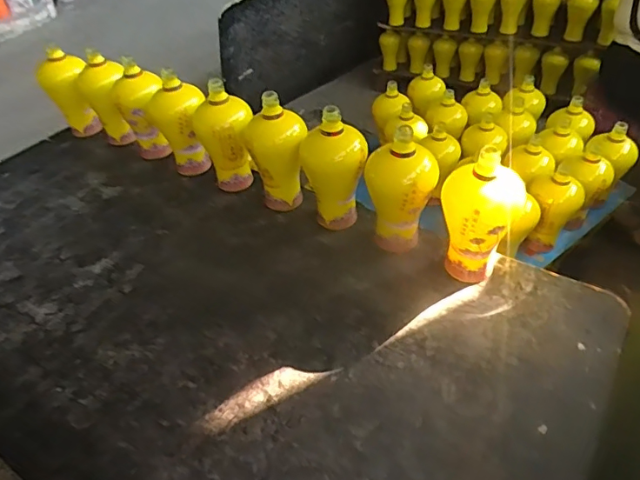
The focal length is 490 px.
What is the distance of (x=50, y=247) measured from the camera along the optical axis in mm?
887

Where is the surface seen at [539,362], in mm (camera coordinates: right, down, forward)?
(296, 165, 655)

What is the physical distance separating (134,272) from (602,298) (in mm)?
765

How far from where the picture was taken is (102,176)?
1.06 metres

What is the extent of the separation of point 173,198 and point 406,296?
1.781 ft

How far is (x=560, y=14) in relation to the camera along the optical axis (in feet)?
6.80

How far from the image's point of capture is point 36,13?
1.07 metres

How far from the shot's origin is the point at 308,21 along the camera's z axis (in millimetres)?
2275

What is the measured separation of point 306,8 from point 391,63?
21.59 inches

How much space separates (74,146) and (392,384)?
90.5 cm

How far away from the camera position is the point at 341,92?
258.0 centimetres

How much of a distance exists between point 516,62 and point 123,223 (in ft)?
6.72

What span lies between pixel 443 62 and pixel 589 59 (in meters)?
0.65

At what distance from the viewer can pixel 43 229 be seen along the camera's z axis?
36.40 inches

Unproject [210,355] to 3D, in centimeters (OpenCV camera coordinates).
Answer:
(-15.8, 16.7, 70.6)

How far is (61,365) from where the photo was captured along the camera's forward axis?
2.294 feet

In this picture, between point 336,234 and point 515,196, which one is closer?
point 515,196

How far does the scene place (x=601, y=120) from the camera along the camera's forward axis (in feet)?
5.11

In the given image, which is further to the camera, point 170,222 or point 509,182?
point 170,222

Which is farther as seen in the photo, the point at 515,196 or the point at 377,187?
the point at 377,187

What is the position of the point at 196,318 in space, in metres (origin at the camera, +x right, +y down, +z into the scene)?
(-0.195, 0.124, 0.767)

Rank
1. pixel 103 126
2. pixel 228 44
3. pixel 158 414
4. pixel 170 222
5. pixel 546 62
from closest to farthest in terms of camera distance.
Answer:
pixel 158 414
pixel 170 222
pixel 103 126
pixel 228 44
pixel 546 62

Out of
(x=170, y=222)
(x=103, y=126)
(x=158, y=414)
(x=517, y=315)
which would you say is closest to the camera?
(x=158, y=414)
